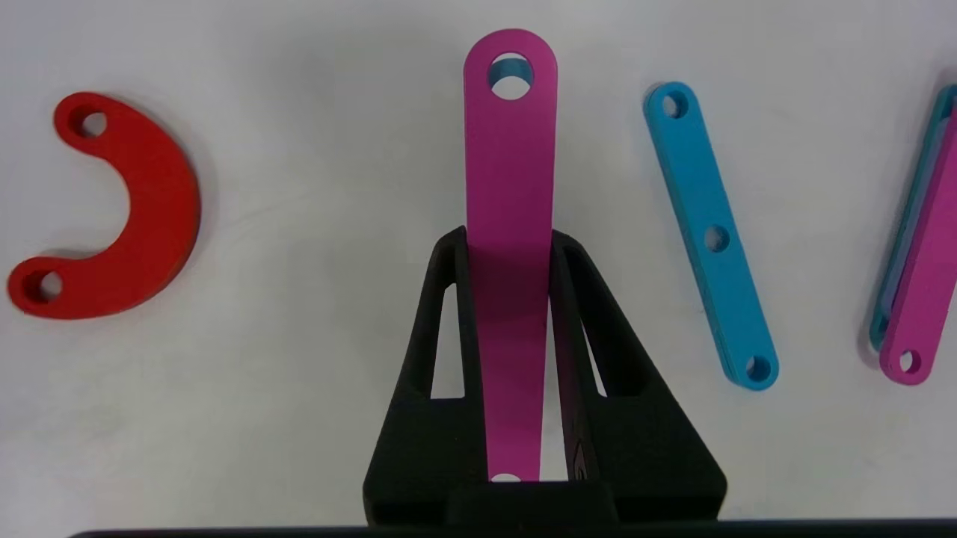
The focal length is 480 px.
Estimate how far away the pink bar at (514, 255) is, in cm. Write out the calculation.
Physical size: about 1.9 cm
Opposite edges: (468, 255), (549, 255)
Size in pixels = 549 - 468 = 81 px
Depth = focal length * physical size / size in pixels = 480 * 1.9 / 81 = 11.3 cm
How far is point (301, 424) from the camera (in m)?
0.158
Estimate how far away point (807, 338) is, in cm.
18.7
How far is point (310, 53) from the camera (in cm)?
16.2
